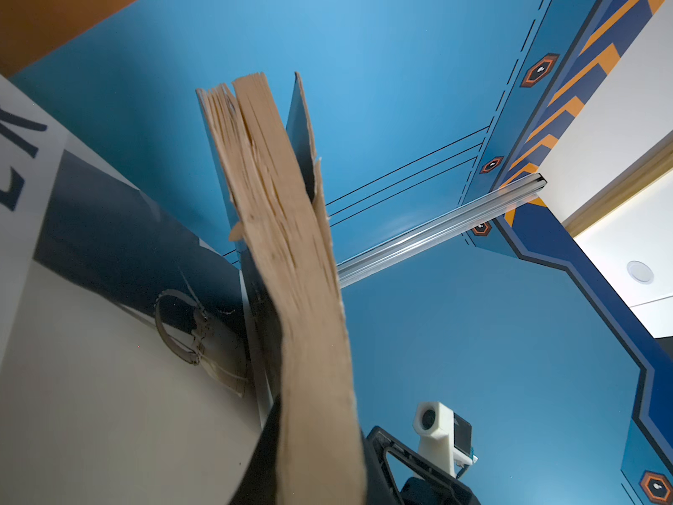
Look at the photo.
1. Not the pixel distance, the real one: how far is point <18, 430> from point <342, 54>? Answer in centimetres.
30.9 centimetres
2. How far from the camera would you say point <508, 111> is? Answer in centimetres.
45.2 centimetres
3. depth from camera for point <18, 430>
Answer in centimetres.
7.7 centimetres
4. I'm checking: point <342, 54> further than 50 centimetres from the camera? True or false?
false
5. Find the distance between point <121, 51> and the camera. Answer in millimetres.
190 millimetres
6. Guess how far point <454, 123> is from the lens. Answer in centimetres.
42.4 centimetres
